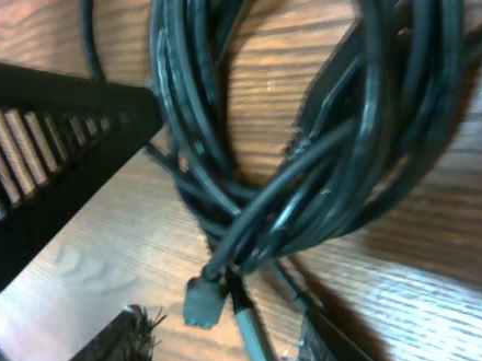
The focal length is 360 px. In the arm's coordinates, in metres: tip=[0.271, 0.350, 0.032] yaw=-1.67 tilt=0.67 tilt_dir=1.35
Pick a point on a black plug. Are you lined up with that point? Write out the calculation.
Black plug: pixel (206, 291)
Spot straight below the gripper: (303, 261)
Gap right in the picture ≈ -0.025 m
Gap up in the picture ≈ -0.011 m
Picture right, in the arm's axes = (cos(yaw), sin(yaw)) = (cos(-1.67), sin(-1.67)) = (-0.099, -0.995)
Picture up, in the arm's axes = (-sin(yaw), cos(yaw)) = (0.995, -0.099)
Move = gap right × picture right + gap up × picture up = -0.025 × (-0.099, -0.995) + (-0.011) × (0.995, -0.099) = (-0.008, 0.026) m
Goal = tip + move = (0.271, 0.350) + (-0.008, 0.026) = (0.263, 0.376) m
Length of the move = √((-0.008)² + 0.026²) = 0.027 m
Lined up (within 0.02 m)? 0.027 ≥ 0.02, so no
